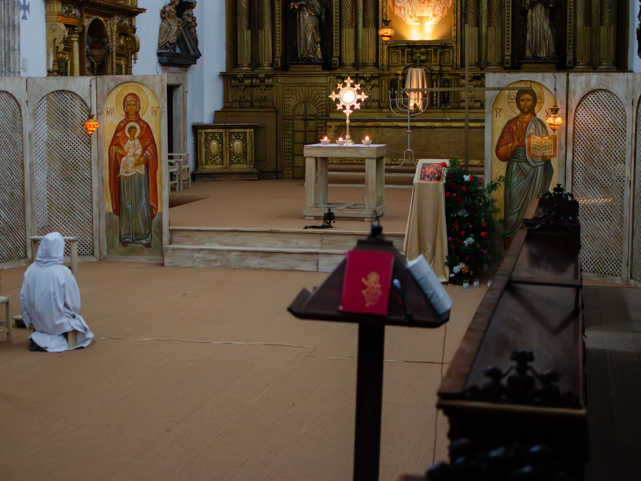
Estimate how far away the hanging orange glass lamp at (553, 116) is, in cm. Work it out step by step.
Edges: (546, 110), (559, 127)
Actual span: about 24.2 cm
Apparent span = sqrt((559 - 546)^2 + (127 - 110)^2) = 21 px
Focal length: about 770 px
Depth = focal length * actual span / apparent span = 770 * 24.2 / 21 = 887.3 cm
